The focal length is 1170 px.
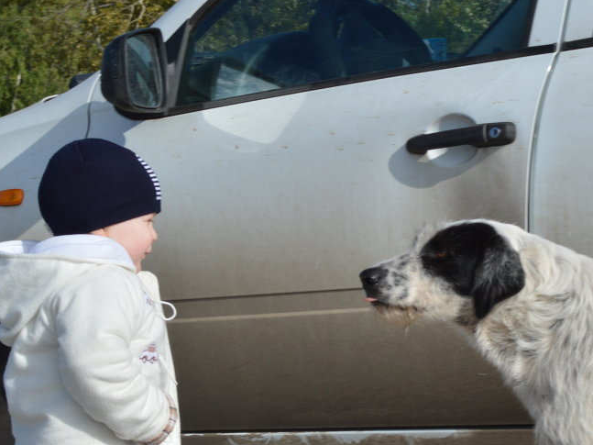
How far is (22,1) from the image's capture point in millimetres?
15821

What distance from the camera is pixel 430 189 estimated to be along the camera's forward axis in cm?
329

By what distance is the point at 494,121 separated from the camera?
10.6 ft

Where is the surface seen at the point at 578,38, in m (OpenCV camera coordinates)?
(0.80, -0.52, 3.26)

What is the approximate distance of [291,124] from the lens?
3558 mm

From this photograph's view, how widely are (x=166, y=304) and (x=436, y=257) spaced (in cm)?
76

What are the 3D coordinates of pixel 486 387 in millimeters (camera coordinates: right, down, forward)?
(545, 475, 3326)

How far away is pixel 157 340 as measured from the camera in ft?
9.20

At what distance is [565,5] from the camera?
3297 mm

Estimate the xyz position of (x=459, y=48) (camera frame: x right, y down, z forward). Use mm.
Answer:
(490, -524, 3495)

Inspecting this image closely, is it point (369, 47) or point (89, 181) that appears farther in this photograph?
point (369, 47)

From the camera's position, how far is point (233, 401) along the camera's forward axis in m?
3.70

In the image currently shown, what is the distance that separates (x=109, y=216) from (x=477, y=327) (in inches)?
39.5

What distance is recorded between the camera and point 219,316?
3.64 meters

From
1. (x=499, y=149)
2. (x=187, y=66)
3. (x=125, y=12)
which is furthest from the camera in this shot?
(x=125, y=12)

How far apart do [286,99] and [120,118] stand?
60 centimetres

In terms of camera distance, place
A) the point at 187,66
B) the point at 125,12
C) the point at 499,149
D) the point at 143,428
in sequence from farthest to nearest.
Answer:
the point at 125,12 → the point at 187,66 → the point at 499,149 → the point at 143,428

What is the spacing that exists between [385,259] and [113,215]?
35.6 inches

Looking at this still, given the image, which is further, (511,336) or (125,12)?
(125,12)

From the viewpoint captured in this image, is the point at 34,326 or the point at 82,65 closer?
the point at 34,326

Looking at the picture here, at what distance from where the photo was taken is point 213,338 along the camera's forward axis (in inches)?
144

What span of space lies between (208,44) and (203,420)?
1.22m

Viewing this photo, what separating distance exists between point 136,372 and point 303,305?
97cm
